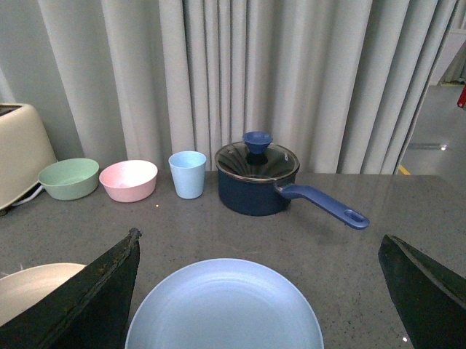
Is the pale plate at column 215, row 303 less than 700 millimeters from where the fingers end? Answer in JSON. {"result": true}
